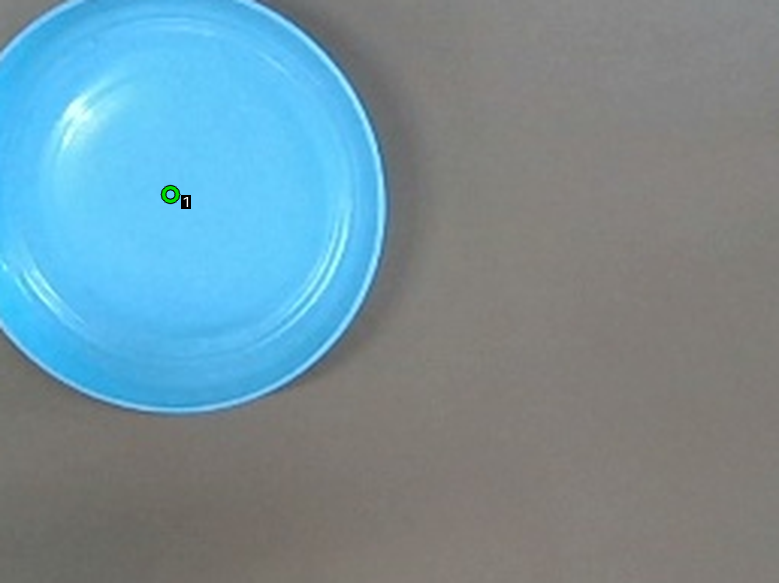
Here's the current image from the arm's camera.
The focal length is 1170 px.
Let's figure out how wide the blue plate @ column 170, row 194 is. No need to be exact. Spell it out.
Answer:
Eight inches
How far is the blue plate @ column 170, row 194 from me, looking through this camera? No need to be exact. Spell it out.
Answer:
Twenty-two inches
